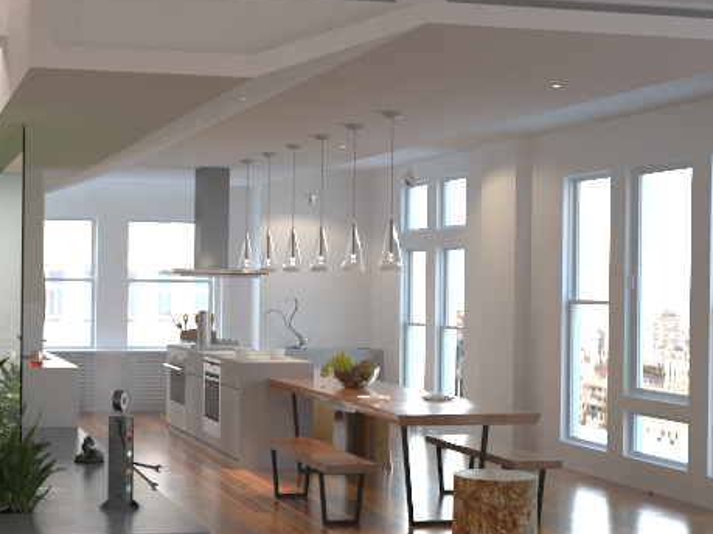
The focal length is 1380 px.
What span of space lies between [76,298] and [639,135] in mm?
7222

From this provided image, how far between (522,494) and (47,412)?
3.95 meters

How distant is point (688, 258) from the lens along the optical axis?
32.0ft

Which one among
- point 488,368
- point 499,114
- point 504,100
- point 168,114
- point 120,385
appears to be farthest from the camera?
point 120,385

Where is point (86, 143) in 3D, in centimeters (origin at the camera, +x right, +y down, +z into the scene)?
(-160, -73, 808)

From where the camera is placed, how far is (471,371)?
13.0 meters

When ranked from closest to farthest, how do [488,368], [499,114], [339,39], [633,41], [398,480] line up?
[339,39] → [633,41] → [499,114] → [398,480] → [488,368]

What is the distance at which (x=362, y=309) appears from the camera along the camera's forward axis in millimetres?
15554

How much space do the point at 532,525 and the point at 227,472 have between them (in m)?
3.41

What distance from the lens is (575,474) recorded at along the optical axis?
10824 millimetres

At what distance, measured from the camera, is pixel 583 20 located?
5935 millimetres

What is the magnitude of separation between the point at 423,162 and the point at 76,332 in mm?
4296

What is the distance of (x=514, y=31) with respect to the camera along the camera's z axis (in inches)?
233

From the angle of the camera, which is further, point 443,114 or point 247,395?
point 247,395

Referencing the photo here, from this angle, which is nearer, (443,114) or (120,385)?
(443,114)

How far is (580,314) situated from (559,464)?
9.17 feet

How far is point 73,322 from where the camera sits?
49.6 feet

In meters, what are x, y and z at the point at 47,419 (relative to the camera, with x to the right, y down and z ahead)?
(-2.26, 1.12, 9.93)

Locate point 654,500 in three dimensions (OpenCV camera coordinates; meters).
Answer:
(2.02, 1.59, 9.59)

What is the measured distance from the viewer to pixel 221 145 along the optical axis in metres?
10.8

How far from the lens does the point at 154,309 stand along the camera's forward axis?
50.6ft

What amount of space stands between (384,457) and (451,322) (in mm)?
3192

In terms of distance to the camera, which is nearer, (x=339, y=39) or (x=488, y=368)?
(x=339, y=39)
